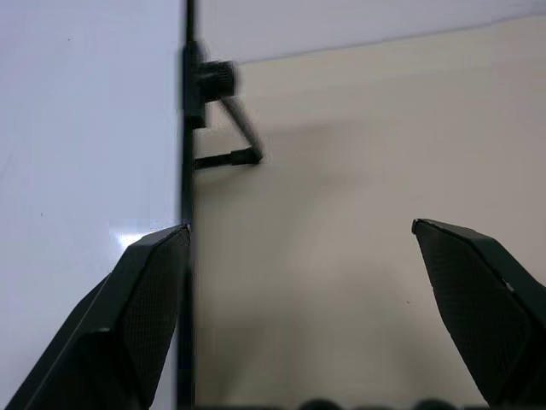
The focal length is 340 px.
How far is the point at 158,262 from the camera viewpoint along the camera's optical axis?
76 millimetres

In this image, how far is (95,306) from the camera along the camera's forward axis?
0.062 m

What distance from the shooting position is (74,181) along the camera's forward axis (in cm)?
13.2

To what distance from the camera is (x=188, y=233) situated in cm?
10.1

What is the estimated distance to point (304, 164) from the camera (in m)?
0.240

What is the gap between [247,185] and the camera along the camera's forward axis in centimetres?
23.2

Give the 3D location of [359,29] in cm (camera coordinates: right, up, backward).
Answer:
(8.9, 17.2, -32.8)

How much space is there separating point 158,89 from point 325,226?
126mm

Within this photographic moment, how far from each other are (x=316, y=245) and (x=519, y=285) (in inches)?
5.64

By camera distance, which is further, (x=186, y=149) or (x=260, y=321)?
(x=260, y=321)

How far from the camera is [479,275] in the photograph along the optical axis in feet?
0.238

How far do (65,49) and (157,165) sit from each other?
0.249ft

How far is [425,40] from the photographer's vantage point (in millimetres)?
308

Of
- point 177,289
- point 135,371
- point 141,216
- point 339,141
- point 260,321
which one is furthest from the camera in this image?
point 339,141

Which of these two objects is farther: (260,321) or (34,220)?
(260,321)

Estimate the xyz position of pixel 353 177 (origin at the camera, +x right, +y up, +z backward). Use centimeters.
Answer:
(5.8, 1.9, -22.9)

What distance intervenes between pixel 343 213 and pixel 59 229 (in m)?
0.156

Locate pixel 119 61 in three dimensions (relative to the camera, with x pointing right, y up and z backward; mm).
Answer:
(-66, 63, -147)

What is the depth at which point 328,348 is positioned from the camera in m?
0.170

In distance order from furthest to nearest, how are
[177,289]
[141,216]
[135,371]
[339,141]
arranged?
[339,141] > [141,216] > [177,289] > [135,371]

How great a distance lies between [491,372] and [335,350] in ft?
0.345

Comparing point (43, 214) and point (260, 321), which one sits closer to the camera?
point (43, 214)

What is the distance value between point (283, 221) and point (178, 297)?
0.133 m
